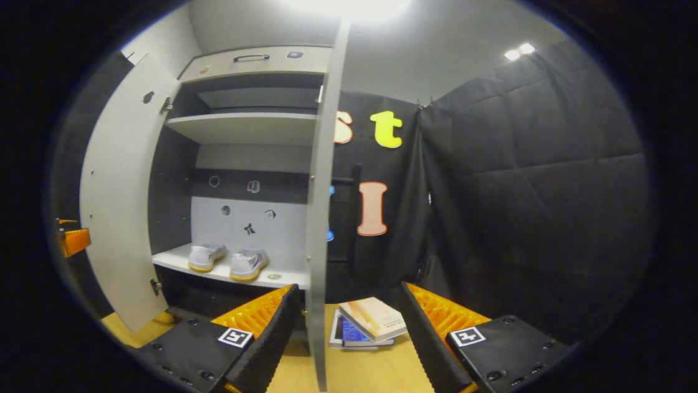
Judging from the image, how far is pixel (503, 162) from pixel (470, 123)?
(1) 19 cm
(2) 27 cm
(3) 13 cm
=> 2
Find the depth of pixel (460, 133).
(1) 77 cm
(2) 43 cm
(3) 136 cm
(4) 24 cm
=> 1
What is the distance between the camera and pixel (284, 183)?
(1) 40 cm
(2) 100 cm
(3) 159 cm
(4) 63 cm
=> 4
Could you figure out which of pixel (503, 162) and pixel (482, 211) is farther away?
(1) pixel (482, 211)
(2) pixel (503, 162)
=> 1
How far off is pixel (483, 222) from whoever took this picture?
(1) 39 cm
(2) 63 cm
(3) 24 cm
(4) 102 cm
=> 2
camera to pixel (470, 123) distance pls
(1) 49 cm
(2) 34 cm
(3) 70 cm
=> 3
